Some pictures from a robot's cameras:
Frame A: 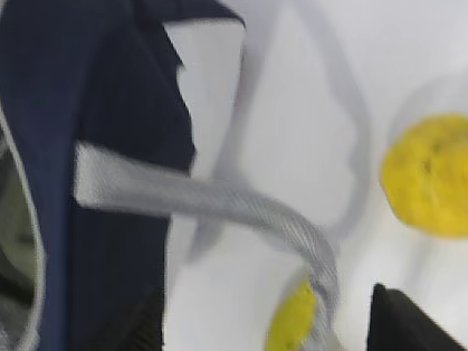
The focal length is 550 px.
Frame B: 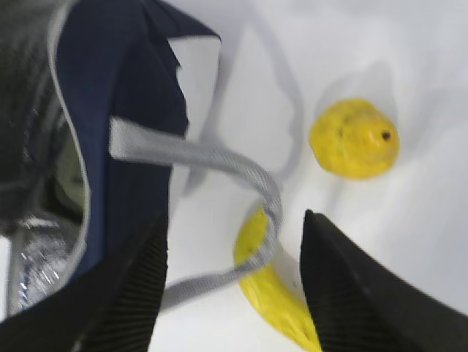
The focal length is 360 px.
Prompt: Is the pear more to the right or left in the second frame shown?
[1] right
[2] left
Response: 1

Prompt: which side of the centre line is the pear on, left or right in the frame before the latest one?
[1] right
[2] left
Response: 1

